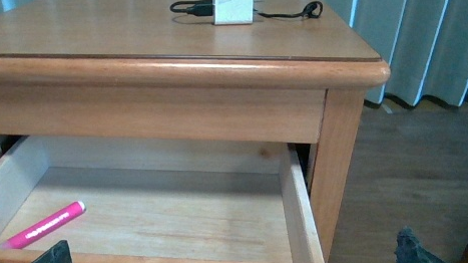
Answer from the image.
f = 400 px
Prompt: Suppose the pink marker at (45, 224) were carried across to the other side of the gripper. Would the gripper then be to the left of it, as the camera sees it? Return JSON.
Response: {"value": "yes"}

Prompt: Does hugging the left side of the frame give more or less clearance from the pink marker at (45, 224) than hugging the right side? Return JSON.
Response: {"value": "less"}

